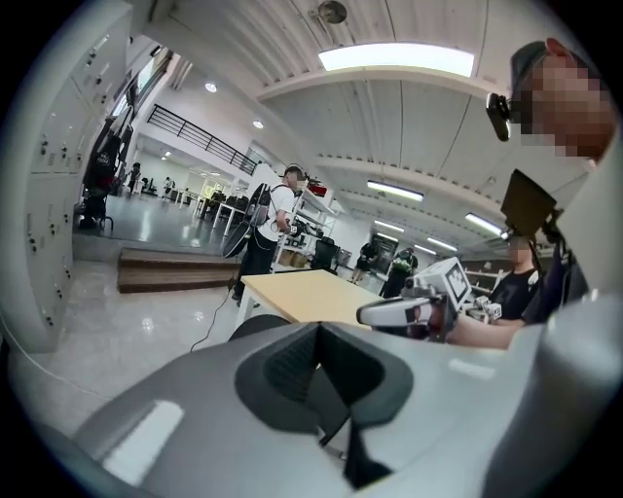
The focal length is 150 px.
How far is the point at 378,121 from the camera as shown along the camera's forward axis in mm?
1659

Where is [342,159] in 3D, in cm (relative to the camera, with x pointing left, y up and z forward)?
(-65.0, 212.6, 310.6)

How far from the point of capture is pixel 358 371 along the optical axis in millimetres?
68

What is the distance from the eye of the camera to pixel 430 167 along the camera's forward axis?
82.73 inches

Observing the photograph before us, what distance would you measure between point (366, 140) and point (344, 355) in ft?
10.14

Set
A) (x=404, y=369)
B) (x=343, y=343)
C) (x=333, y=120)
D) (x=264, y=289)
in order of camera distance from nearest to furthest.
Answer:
(x=404, y=369), (x=343, y=343), (x=264, y=289), (x=333, y=120)

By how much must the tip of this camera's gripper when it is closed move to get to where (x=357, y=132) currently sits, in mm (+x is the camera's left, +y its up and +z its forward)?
(-741, 2077, 1990)

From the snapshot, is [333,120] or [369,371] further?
[333,120]

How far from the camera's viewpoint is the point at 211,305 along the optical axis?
4.261ft

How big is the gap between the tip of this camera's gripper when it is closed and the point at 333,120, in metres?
2.91

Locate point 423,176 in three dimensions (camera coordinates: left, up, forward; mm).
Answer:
(-2239, 1490, 2416)

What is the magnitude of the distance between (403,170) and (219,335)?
3890 millimetres

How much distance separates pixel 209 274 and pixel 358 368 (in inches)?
84.32

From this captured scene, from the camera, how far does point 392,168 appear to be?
2.66 m

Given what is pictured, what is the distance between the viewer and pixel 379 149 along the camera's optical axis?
2313 mm

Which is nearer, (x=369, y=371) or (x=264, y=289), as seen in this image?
(x=369, y=371)

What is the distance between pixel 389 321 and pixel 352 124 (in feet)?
9.30

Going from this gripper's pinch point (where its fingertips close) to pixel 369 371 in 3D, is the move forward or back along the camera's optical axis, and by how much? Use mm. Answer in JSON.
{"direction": "back", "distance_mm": 48}

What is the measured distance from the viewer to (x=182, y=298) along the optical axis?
1.16 m

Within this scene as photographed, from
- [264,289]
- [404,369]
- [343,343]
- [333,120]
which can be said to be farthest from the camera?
[333,120]

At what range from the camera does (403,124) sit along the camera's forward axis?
151.1 centimetres

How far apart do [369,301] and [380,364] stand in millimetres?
965

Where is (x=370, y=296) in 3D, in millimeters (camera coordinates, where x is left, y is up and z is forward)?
(-417, -353, 1029)

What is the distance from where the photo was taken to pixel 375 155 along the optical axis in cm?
253.7

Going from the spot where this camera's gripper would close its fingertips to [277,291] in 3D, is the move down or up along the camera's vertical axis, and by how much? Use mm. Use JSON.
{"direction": "down", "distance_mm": 135}

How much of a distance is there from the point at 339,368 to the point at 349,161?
3.70m
